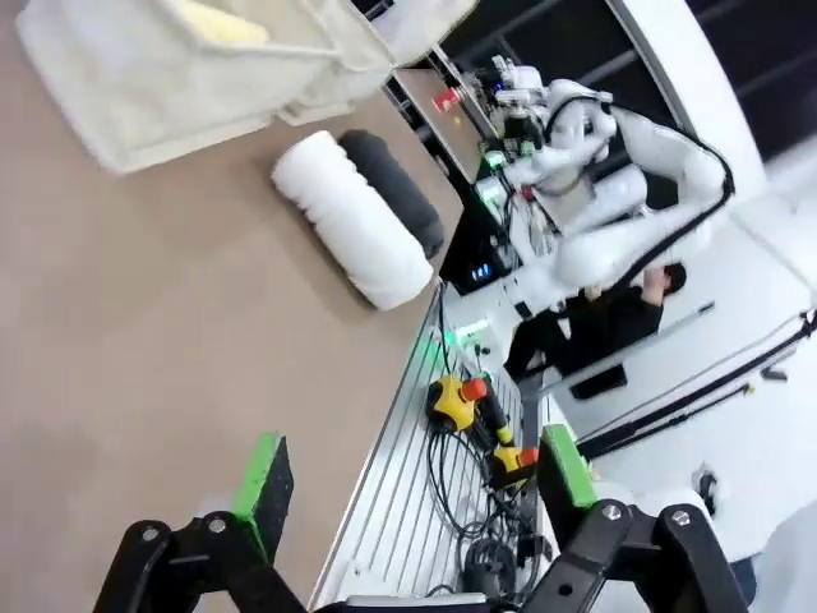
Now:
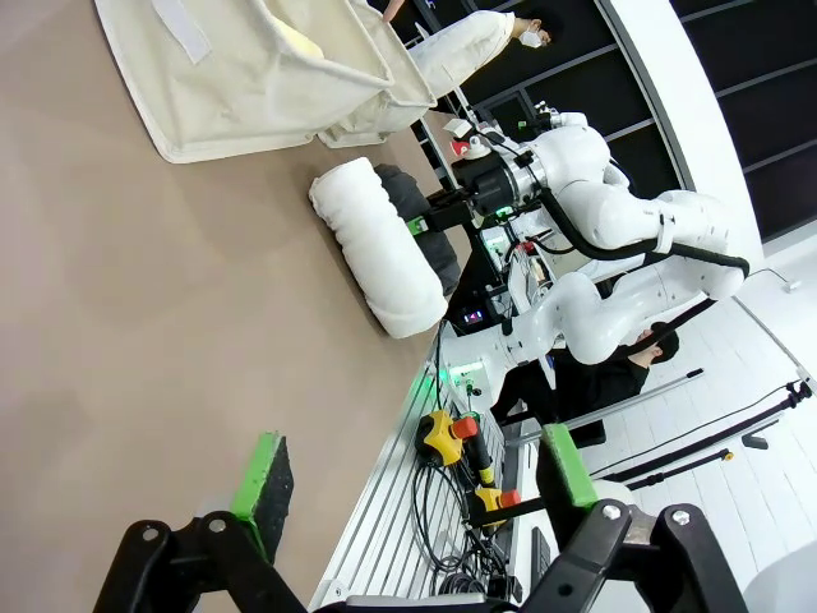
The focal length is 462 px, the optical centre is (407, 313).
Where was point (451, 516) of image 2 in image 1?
[471, 480]
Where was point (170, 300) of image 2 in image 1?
[131, 314]
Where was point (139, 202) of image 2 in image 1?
[89, 221]
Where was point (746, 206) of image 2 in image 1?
[742, 130]
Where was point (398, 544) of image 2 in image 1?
[418, 515]
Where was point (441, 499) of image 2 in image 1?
[459, 465]
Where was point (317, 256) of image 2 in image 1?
[287, 240]
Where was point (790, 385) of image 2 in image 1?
[803, 314]
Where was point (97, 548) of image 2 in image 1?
[86, 572]
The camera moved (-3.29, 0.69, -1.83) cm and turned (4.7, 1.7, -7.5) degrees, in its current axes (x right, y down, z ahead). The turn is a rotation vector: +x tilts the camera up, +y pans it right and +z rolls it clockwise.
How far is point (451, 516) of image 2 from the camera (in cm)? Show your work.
Same point in image 1: (471, 480)
Lens distortion: too large to triangulate
Depth ≈ 82.4 cm
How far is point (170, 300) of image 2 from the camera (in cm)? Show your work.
Same point in image 1: (131, 314)
Lens distortion: too large to triangulate
Depth ≈ 28.5 cm
